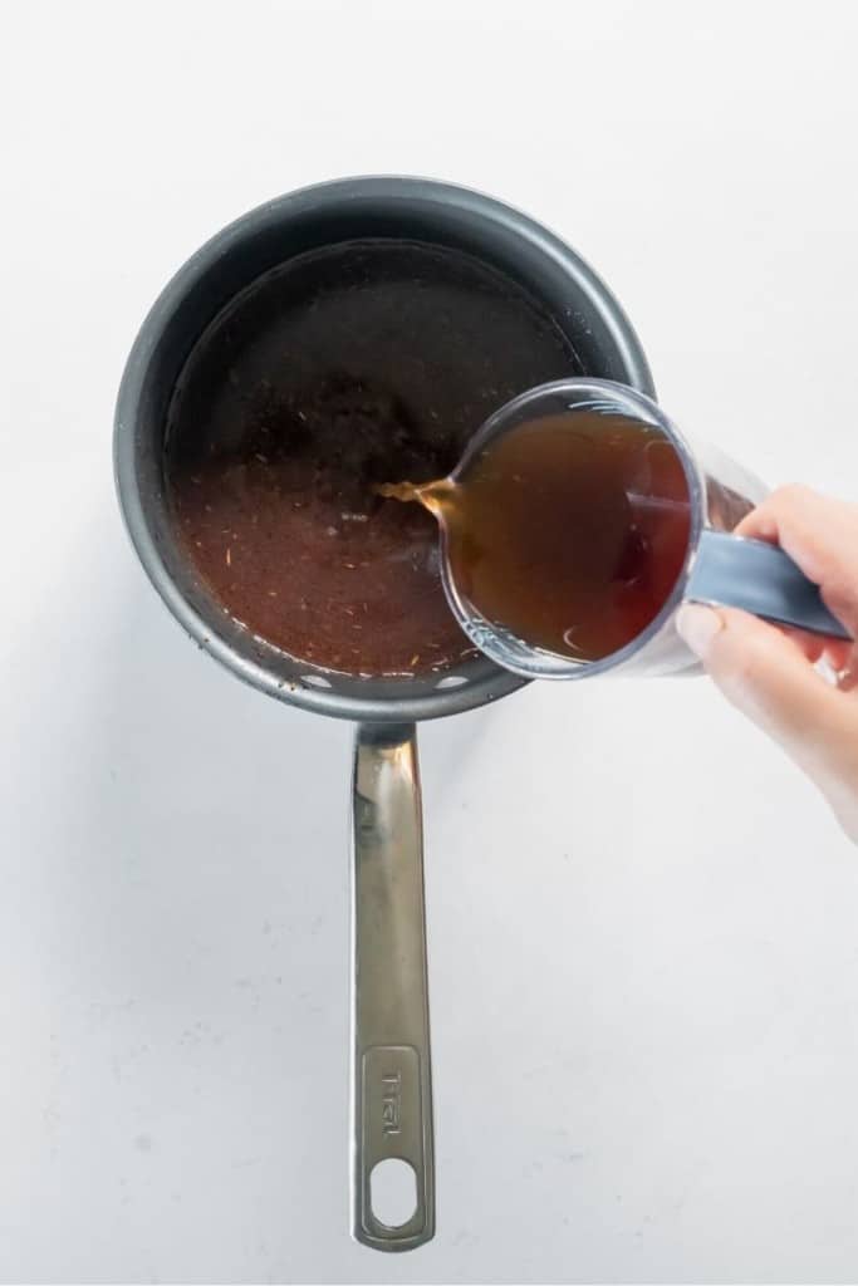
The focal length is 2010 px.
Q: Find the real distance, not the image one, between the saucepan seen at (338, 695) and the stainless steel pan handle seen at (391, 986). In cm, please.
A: 9.8 cm
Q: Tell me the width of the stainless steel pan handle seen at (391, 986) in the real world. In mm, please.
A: 24 mm
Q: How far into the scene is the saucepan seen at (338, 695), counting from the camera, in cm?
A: 65.2 cm
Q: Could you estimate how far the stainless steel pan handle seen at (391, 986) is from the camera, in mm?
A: 662 mm
